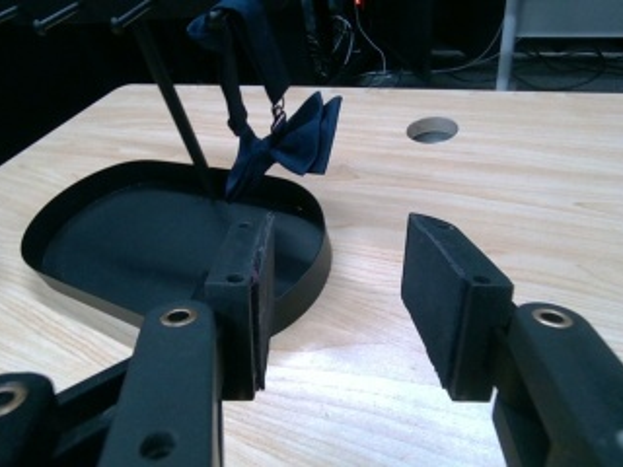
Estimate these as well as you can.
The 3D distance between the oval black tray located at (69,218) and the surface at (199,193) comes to 14.3 cm.
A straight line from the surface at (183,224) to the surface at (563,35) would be 149.7 cm long.
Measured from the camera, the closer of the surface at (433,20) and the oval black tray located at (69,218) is the oval black tray located at (69,218).
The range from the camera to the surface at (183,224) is 38.5 cm.
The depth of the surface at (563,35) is 137.2 cm.
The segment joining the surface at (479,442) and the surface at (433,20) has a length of 151.4 cm.
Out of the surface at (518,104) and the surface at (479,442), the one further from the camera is the surface at (518,104).
